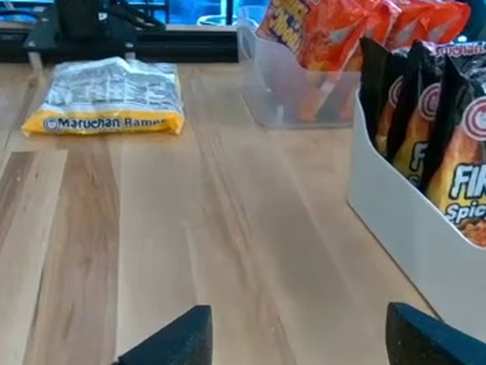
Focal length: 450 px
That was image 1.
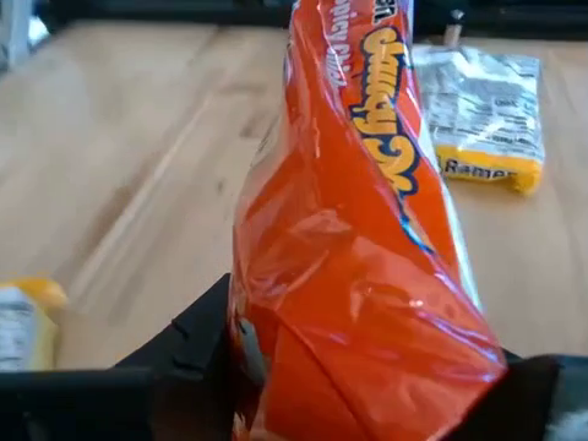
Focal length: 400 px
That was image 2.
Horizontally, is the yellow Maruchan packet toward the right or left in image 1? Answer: left
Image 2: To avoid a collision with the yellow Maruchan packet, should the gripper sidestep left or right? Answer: left
